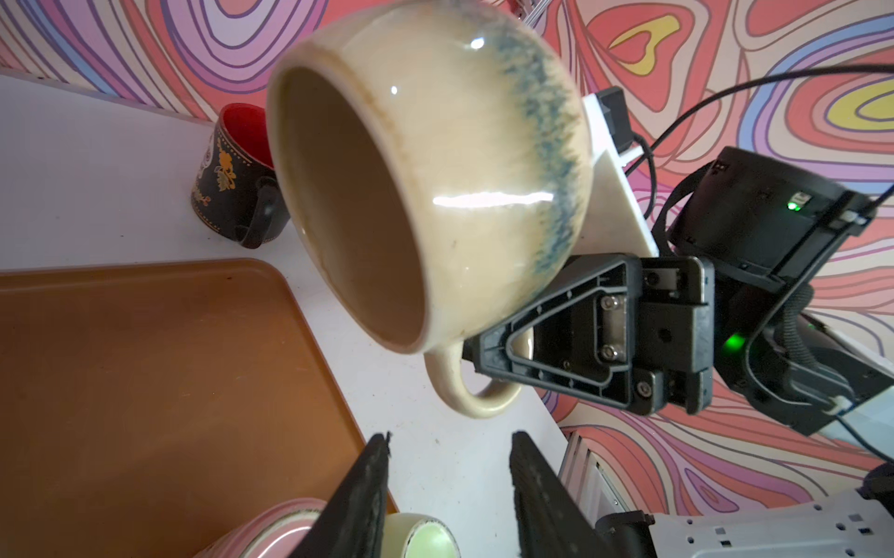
Q: The brown tray located at [175, 415], relative to the gripper: left side or right side?
A: Left, judging by the image.
Q: How far forward is the brown tray located at [175, 415], measured from the fingertips along where the gripper points? (in millimetres)
A: Roughly 114 millimetres.
Q: How far is it from the fingertips to the cream mug located at [426, 122]? (in millimetres)
A: Approximately 86 millimetres.
